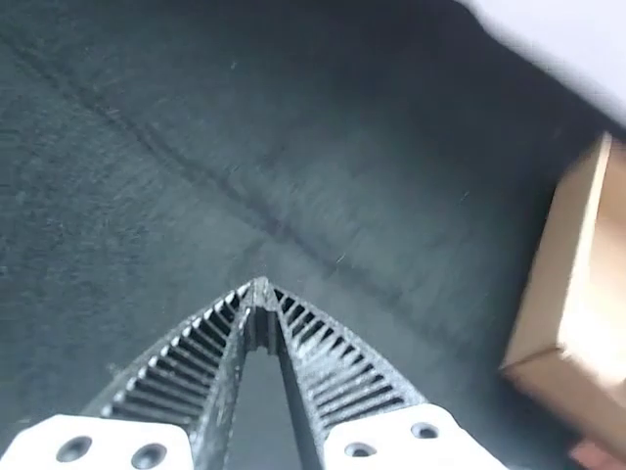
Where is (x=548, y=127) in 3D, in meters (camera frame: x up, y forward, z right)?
(0.090, 0.385, 0.203)

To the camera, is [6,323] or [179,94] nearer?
[6,323]

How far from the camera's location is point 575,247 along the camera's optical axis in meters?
0.23

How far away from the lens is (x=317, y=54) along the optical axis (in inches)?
15.49

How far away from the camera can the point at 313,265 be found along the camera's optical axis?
0.24 m

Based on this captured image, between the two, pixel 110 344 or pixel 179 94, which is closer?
pixel 110 344

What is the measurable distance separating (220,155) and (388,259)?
0.12 metres

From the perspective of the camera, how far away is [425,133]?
0.34 metres

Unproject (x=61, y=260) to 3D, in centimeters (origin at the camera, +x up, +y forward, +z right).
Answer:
(-1.4, 21.2, -12.1)

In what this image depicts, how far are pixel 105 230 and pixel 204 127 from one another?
0.10 m

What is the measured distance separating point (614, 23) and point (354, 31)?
0.744ft

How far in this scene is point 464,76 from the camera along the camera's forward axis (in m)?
0.42

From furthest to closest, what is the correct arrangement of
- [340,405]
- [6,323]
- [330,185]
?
[330,185] > [6,323] > [340,405]

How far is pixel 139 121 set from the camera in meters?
0.29

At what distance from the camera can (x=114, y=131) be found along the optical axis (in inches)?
10.92

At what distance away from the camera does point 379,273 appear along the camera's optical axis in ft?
0.79
